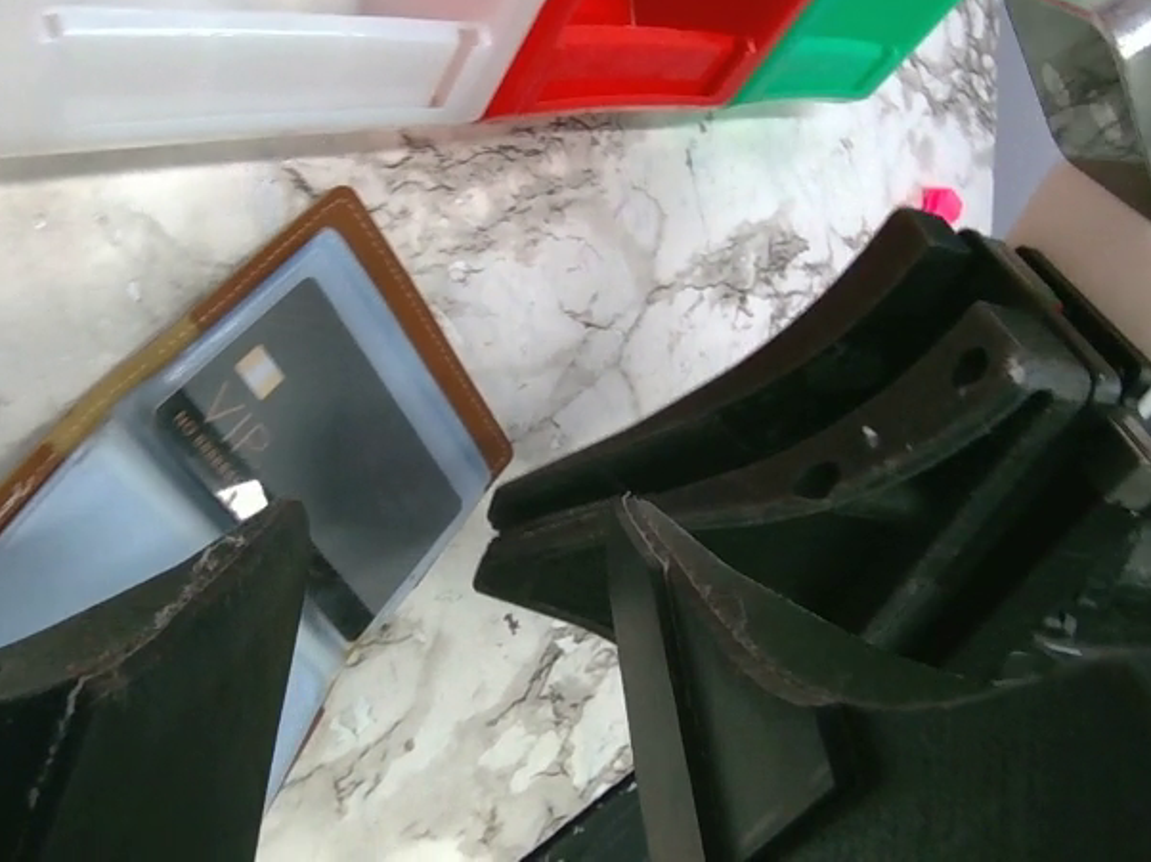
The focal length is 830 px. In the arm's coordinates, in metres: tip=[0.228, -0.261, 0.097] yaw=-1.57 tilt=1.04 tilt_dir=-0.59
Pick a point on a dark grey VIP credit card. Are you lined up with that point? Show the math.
Dark grey VIP credit card: at (282, 421)
Spot straight below the gripper: (259, 473)
Gap right in the picture ≈ 0.006 m
Gap up in the picture ≈ 0.012 m
Picture right, in the arm's axes = (cos(yaw), sin(yaw)) = (cos(-1.57), sin(-1.57)) = (0.001, -1.000)
Picture up, in the arm's axes = (-sin(yaw), cos(yaw)) = (1.000, 0.001)
Move = gap right * picture right + gap up * picture up = 0.006 * (0.001, -1.000) + 0.012 * (1.000, 0.001) = (0.012, -0.006) m
New position = tip + move = (0.228, -0.261) + (0.012, -0.006) = (0.240, -0.267) m
Length of the move = sqrt(0.012^2 + (-0.006)^2) = 0.013 m
Lined up (within 0.02 m)? 0.013 < 0.02, so yes
